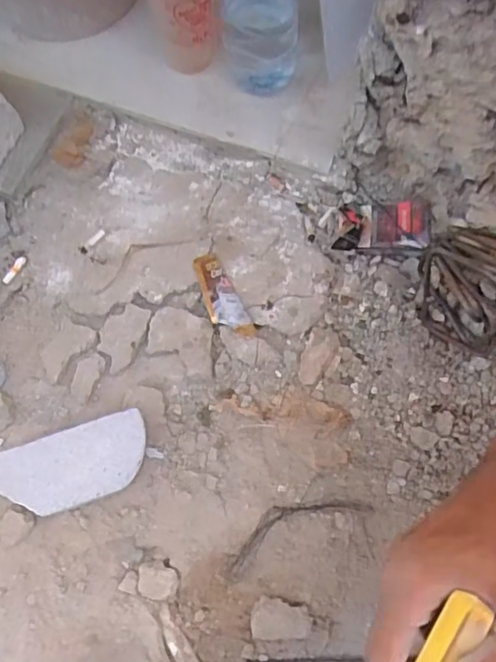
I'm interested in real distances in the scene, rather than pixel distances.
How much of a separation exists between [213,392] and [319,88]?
0.369m

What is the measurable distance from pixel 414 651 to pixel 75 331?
0.472 metres

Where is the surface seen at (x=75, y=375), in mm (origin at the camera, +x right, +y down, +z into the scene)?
(-184, 47, 623)

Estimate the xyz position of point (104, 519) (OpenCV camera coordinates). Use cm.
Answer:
(-14.3, 18.8, 58.0)

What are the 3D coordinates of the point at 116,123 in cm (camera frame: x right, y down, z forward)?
(-15.3, -24.1, 68.7)

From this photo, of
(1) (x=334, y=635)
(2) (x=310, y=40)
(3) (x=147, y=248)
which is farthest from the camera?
(2) (x=310, y=40)

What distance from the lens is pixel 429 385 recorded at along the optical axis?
22.79 inches

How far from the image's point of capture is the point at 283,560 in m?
0.559

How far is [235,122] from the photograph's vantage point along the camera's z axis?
662 mm

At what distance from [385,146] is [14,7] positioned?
44.5cm

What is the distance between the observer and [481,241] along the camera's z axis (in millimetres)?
512

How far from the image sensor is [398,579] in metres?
0.285

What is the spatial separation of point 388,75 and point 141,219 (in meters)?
0.300

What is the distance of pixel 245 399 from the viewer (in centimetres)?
59.7

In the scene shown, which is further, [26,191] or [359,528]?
[26,191]

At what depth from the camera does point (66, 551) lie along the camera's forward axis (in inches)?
22.76

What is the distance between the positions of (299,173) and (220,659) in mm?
501

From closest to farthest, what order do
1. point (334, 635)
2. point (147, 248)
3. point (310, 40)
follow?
point (334, 635) → point (147, 248) → point (310, 40)

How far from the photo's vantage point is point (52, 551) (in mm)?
579

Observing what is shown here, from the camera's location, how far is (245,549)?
0.562 m

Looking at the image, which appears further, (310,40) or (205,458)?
(310,40)

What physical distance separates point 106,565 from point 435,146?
0.524 metres
